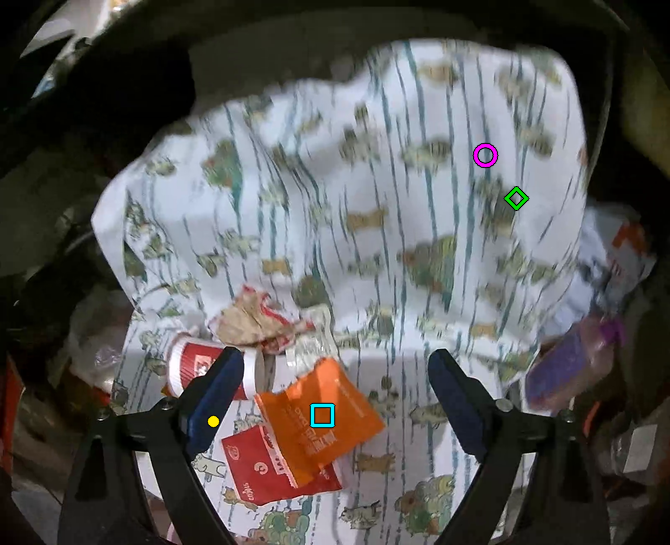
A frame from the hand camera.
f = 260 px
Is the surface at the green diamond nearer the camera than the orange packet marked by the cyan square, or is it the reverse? the surface at the green diamond
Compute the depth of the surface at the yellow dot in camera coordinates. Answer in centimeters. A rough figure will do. ~8 centimeters
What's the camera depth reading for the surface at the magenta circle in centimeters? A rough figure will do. ~17 centimeters
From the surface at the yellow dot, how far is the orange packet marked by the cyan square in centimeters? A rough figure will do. ~17 centimeters
